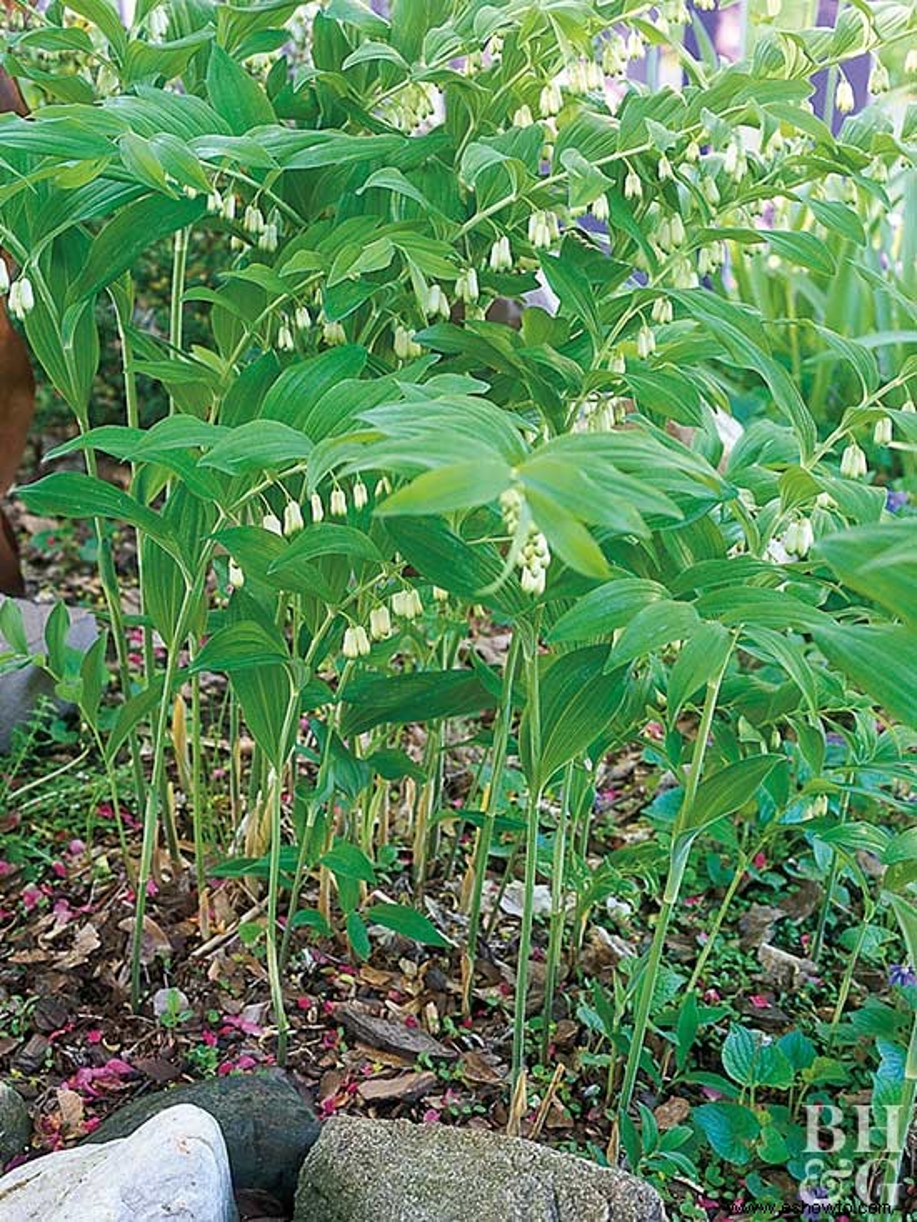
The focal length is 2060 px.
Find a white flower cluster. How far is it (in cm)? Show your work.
Location: (531, 545)
Edges: (509, 489), (542, 592)
Span in pixels = √((542 - 509)² + (592 - 489)²) = 108 px
Real span ≈ 6.1 cm
Distance from the camera = focal length · real span / span in pixels = 2060 · 6.1 / 108 = 116.4 cm
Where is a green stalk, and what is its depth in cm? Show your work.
Location: (669, 897)
Edges: (619, 1121), (726, 657)
Span in pixels = √((726 - 619)² + (1121 - 657)²) = 476 px
Real span ≈ 33.1 cm
Distance from the camera = focal length · real span / span in pixels = 2060 · 33.1 / 476 = 143.2 cm
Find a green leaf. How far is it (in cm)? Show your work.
Location: (94, 502)
Edges: (27, 484), (174, 537)
Span in pixels = √((174 - 27)² + (537 - 484)²) = 156 px
Real span ≈ 11.0 cm
Distance from the camera = focal length · real span / span in pixels = 2060 · 11.0 / 156 = 145.3 cm
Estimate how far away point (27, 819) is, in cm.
196.6
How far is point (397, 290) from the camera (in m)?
1.482
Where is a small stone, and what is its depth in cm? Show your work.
Location: (242, 1124)
Edges: (125, 1104), (312, 1142)
Span in pixels = √((312 - 125)² + (1142 - 1104)²) = 191 px
Real span ≈ 13.9 cm
Distance from the camera = focal length · real span / span in pixels = 2060 · 13.9 / 191 = 149.9 cm
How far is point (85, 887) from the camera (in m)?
1.853
